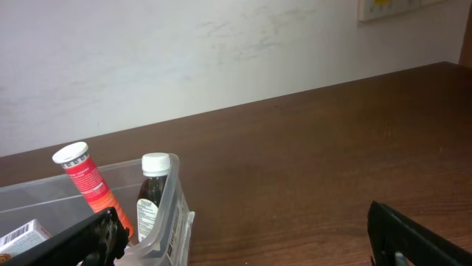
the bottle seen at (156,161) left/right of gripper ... Left
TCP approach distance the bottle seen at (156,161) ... 15.3 cm
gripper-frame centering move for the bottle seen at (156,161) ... Left by 8.5 cm and down by 6.7 cm
